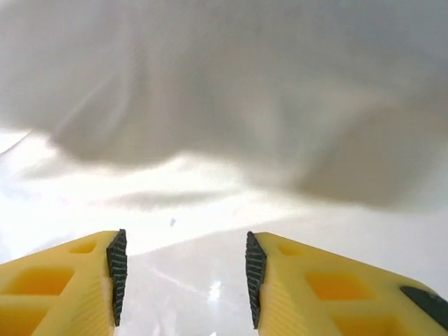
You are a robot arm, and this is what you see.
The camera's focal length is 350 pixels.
Which way, and how far, should the hand shift sideways to be centered on the white t-shirt located at column 236, row 72? 1.2 centimeters right
What advance is still needed to bring the fingertips level with the white t-shirt located at column 236, row 72? About 1.3 centimeters
Wrist camera view: which way, up or down, to aim the gripper at the white t-shirt located at column 236, row 72? Up
